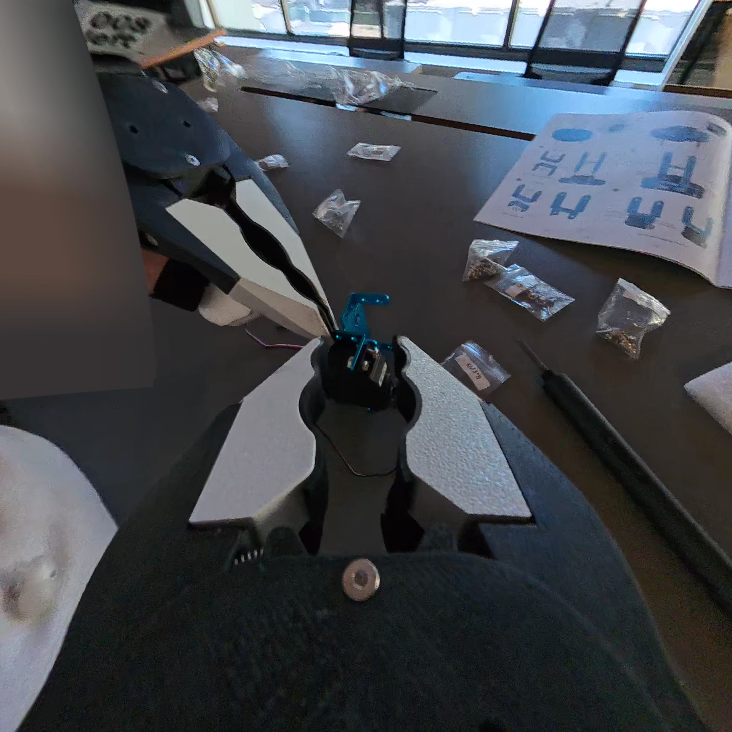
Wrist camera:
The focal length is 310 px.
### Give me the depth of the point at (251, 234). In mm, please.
174

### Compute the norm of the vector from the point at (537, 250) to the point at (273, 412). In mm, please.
301

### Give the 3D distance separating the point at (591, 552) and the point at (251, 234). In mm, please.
192

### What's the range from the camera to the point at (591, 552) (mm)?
57

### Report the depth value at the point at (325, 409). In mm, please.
221

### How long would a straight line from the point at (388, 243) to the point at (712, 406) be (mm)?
275

